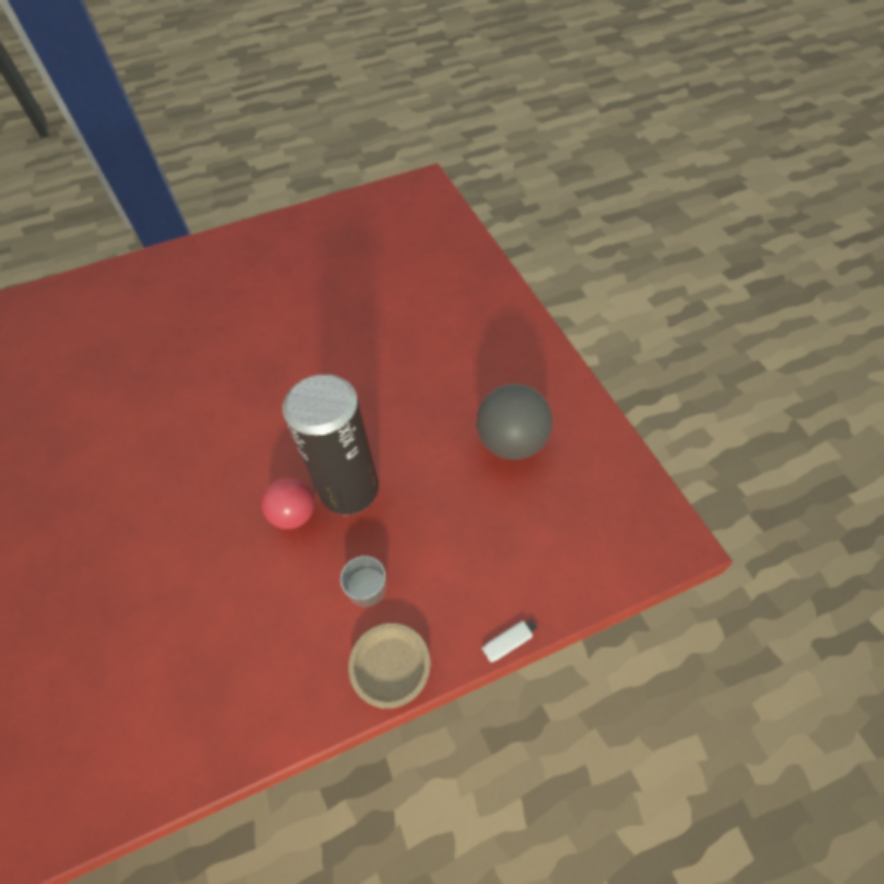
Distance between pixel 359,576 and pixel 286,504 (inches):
3.3
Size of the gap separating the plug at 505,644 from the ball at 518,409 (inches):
5.3
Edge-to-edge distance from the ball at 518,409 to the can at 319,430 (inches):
3.7
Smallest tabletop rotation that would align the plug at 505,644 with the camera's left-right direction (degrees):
31
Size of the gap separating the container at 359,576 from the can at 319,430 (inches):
1.9
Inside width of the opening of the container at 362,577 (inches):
1.3
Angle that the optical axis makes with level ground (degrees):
57
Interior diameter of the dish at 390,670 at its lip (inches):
2.1
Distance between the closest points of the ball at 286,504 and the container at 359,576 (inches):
2.2
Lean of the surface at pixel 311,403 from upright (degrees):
90
